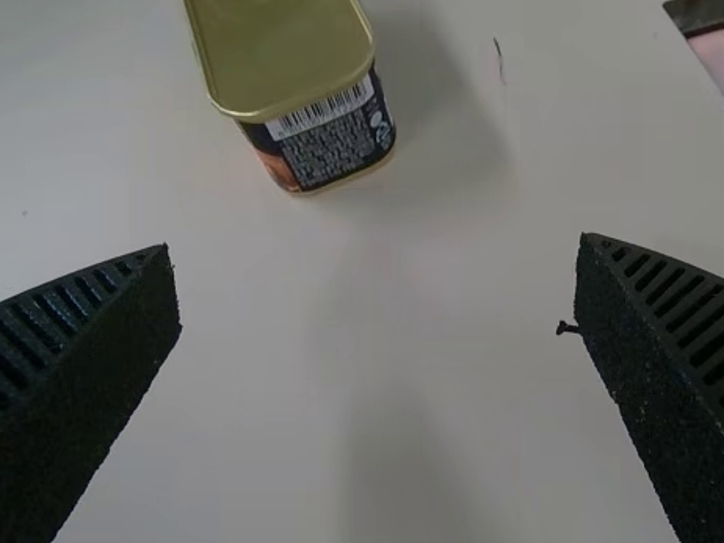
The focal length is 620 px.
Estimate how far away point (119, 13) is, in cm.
30.6
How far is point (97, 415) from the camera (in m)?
0.092
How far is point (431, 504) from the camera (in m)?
0.175
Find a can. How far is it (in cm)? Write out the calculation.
Position in the image: (279, 22)
Endpoints: (205, 82), (368, 20)
Size in the image = √((368 − 205)² + (82 − 20)²) = 174 px
True size ≈ 5.7 cm
Distance from the camera = focal length × true size ÷ size in the image = 620 × 5.7 ÷ 174 = 20.3 cm
